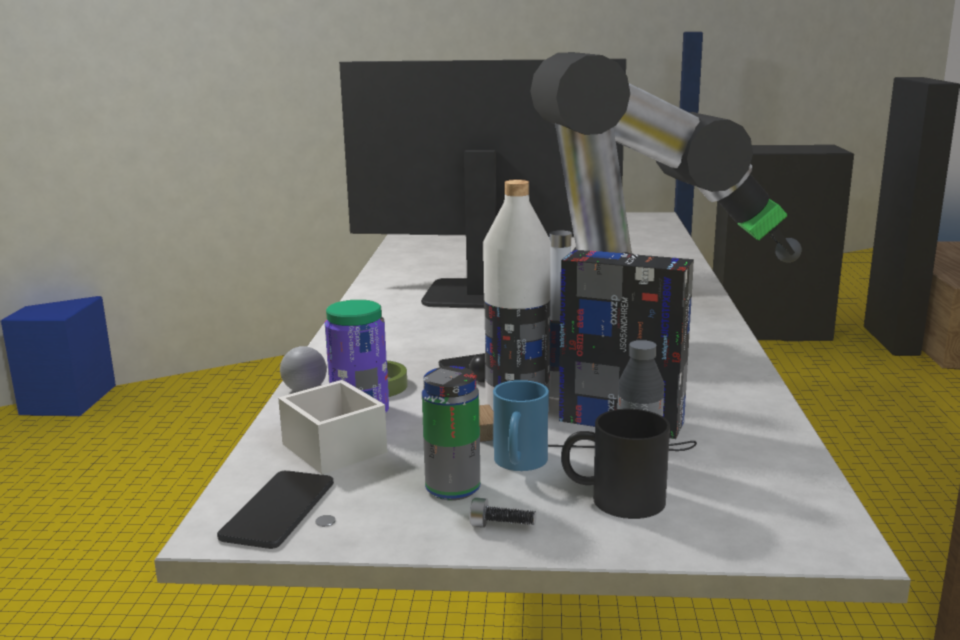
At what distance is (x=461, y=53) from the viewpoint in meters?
3.879

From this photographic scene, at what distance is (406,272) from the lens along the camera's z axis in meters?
1.941

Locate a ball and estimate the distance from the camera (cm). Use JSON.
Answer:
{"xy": [303, 369], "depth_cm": 129.3}

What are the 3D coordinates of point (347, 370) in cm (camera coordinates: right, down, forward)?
(-17.3, 6.6, 119.8)

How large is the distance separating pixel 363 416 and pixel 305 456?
0.290 feet

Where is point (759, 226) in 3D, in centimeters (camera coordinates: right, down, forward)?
(43.1, -14.4, 141.6)

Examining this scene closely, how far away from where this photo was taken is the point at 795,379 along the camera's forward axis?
11.573 ft

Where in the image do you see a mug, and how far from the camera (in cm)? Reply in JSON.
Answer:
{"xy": [520, 425], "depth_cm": 107.3}

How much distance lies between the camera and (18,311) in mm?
3290

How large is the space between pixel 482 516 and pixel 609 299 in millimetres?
335

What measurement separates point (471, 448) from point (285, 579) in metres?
0.238

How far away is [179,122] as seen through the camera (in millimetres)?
3427

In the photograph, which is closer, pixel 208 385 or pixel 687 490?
pixel 687 490

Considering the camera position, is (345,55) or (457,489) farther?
(345,55)

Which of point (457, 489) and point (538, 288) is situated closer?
point (457, 489)

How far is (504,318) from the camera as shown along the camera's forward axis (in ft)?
3.911

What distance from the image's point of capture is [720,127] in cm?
136.1

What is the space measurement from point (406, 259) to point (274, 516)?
1.115m

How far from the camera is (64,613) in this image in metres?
2.210
